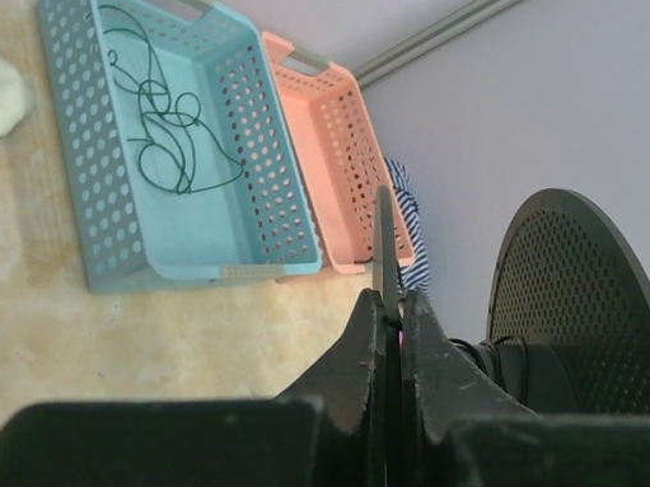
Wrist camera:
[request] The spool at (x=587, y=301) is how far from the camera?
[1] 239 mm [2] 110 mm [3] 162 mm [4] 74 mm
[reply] 3
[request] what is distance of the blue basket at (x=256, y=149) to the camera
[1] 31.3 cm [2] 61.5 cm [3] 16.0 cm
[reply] 2
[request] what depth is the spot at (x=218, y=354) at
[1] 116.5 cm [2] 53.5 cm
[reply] 2
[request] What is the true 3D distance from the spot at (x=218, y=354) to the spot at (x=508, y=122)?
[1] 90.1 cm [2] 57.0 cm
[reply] 2
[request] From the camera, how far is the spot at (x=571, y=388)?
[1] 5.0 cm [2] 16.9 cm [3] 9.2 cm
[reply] 2
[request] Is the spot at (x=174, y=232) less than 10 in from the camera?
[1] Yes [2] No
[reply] 2
